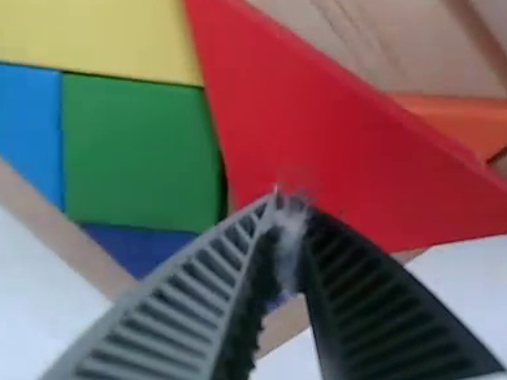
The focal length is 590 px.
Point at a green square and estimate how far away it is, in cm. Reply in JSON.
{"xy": [137, 149], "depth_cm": 13.3}
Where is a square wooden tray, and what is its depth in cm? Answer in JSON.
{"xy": [494, 5], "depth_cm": 12.8}
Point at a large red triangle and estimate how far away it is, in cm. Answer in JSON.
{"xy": [332, 142], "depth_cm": 12.7}
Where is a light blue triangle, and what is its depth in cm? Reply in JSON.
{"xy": [0, 109], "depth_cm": 13.0}
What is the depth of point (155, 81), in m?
0.13
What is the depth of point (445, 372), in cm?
8.2
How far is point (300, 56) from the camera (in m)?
0.12
